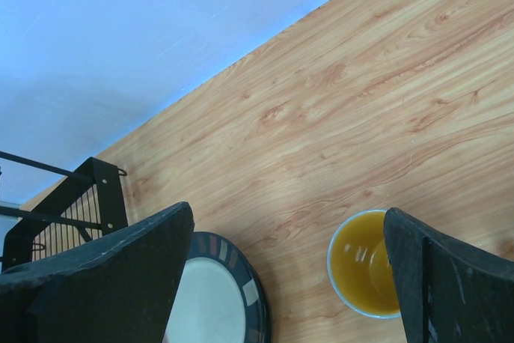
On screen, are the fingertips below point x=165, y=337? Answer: No.
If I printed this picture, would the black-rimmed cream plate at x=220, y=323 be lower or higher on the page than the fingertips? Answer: In the picture, the black-rimmed cream plate at x=220, y=323 appears lower than the fingertips.
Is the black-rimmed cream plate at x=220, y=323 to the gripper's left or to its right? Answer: Pretty sure it's left.
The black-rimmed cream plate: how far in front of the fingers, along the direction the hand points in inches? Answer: Approximately 0.9 in.
